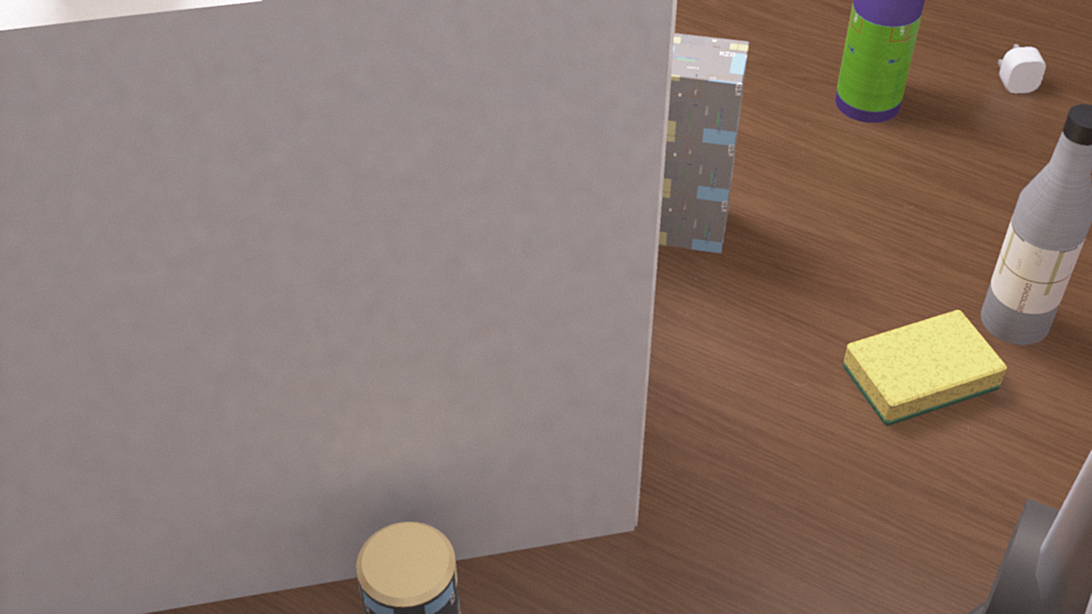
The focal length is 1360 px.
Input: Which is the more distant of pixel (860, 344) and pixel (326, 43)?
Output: Pixel (860, 344)
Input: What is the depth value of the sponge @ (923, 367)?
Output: 113.7 centimeters
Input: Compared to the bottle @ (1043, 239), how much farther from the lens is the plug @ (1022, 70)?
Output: 31.1 centimeters
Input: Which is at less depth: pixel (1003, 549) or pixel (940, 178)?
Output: Pixel (1003, 549)
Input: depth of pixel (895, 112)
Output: 140.9 centimeters
